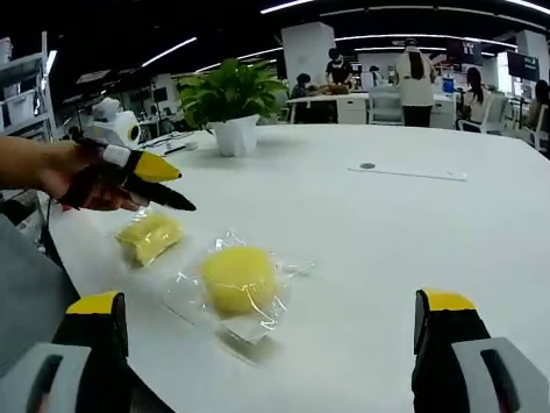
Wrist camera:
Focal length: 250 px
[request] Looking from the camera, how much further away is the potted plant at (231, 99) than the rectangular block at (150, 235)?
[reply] 13.1 in
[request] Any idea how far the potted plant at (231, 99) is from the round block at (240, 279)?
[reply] 23.4 in
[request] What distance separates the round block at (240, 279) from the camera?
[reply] 9.4 in
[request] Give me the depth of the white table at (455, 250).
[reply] 10.4 in
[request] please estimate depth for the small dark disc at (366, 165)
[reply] 22.7 in
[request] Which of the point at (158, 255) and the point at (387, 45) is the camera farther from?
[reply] the point at (387, 45)
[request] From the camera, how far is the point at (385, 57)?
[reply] 198.8 in
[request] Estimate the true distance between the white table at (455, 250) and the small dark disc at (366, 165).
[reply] 13.9 in
